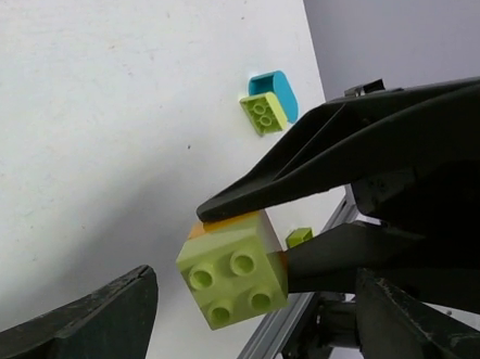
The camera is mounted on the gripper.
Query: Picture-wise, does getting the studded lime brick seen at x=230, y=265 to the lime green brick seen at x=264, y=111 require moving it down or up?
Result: Up
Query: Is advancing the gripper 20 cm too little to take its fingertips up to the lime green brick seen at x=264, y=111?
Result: Yes
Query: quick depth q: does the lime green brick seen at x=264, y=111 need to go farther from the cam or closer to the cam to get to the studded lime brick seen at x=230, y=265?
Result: Closer
